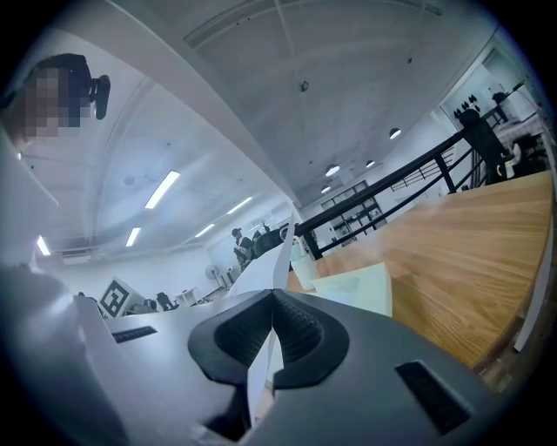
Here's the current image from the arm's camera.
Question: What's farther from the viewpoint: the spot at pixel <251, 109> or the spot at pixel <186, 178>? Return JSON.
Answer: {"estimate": "spot at pixel <186, 178>"}

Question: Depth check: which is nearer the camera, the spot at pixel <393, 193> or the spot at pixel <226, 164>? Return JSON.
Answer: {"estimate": "spot at pixel <226, 164>"}

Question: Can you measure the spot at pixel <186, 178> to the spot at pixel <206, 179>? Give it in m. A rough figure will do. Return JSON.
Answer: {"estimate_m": 0.6}

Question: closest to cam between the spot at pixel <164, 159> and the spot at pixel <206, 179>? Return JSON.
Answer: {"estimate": "spot at pixel <164, 159>"}

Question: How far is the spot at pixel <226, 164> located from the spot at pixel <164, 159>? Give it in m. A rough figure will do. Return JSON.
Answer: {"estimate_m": 1.6}

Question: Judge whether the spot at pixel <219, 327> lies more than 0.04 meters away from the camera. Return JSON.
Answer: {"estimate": true}

